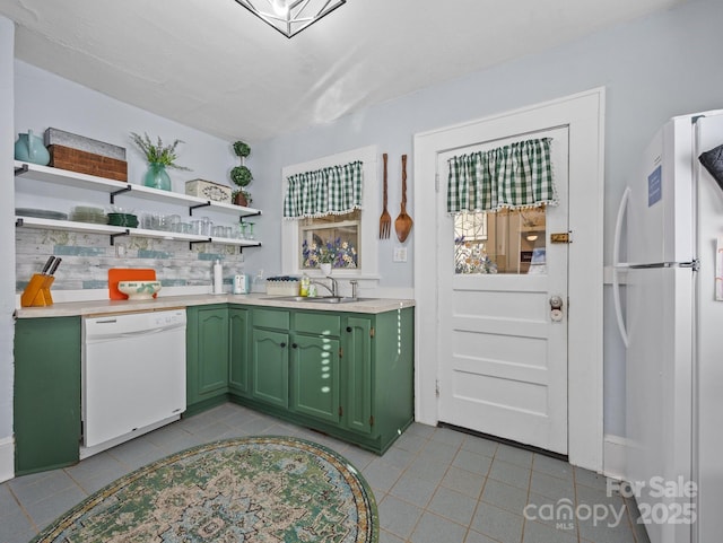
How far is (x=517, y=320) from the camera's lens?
215 centimetres

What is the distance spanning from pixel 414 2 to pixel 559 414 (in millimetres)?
2520

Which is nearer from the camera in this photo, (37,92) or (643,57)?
(643,57)

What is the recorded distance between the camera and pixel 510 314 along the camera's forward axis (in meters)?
2.18

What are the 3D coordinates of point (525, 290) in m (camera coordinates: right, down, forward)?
(1.08, 0.13, 2.13)

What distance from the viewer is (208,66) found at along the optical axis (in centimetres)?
224

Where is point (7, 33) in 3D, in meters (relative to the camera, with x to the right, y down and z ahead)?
(-2.02, -1.36, 1.84)

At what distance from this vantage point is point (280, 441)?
220 cm

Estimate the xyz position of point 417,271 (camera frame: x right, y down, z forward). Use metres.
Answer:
(0.43, 0.00, 2.50)

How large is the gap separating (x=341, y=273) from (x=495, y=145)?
159 centimetres

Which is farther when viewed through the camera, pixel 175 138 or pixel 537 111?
pixel 175 138

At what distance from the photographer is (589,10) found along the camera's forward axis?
1.75 metres

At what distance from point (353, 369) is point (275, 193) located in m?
2.13

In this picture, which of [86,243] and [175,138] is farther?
[175,138]

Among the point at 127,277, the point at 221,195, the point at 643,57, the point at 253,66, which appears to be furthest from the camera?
the point at 221,195

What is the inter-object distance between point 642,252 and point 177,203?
11.2ft

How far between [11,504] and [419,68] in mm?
3415

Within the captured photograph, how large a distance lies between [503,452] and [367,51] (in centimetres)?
274

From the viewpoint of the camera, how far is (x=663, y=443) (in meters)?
1.14

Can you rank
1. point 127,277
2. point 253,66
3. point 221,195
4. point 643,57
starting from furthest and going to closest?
point 221,195
point 127,277
point 253,66
point 643,57

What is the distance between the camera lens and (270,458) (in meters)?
2.00

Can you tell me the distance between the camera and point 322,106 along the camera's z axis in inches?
109

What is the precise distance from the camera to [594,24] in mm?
1854
